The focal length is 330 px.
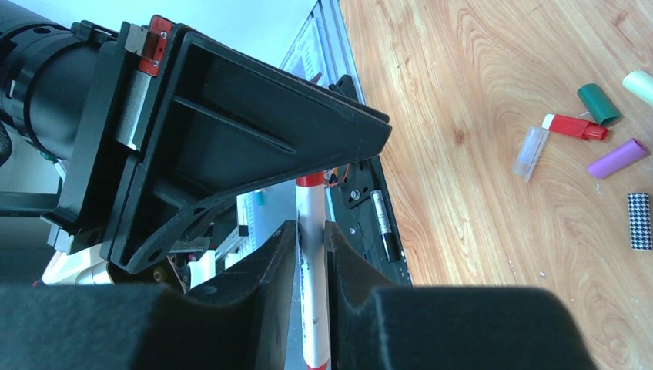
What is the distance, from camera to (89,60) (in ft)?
0.44

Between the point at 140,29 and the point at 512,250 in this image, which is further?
the point at 512,250

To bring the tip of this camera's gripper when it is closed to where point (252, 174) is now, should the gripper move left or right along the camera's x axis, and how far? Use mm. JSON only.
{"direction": "left", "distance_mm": 22}

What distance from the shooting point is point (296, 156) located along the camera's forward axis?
0.424ft

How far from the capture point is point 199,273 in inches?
39.87

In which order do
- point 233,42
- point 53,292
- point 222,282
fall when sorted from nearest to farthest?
point 53,292 < point 222,282 < point 233,42

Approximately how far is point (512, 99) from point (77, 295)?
1.081ft

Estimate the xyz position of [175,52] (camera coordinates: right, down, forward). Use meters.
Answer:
(-0.052, -0.046, 0.115)

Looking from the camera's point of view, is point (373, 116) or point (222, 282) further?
point (373, 116)

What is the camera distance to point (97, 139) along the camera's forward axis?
11.7cm

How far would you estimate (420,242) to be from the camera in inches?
14.36

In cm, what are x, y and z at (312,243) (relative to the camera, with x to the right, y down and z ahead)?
(-0.5, 2.6, 14.4)

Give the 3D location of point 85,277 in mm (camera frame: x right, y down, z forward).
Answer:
(-114, 45, 157)

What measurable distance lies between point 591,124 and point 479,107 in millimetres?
99

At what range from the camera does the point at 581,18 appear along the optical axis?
247 millimetres

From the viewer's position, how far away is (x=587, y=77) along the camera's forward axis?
0.788 feet

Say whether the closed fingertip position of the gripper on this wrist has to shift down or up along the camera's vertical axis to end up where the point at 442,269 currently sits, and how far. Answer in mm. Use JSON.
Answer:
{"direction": "down", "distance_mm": 68}

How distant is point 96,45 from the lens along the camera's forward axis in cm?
14.3

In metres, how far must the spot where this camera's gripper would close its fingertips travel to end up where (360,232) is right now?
0.31

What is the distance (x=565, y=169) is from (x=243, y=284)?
0.27 m

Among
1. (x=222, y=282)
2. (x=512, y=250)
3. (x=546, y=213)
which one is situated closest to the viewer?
(x=222, y=282)

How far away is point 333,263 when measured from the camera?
0.09 m

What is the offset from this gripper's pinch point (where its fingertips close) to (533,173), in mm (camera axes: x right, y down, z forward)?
(177, -27, 118)

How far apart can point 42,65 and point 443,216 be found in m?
0.33

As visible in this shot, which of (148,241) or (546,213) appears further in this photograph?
(546,213)

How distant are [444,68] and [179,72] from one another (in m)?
0.31

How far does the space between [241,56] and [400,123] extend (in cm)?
31.6
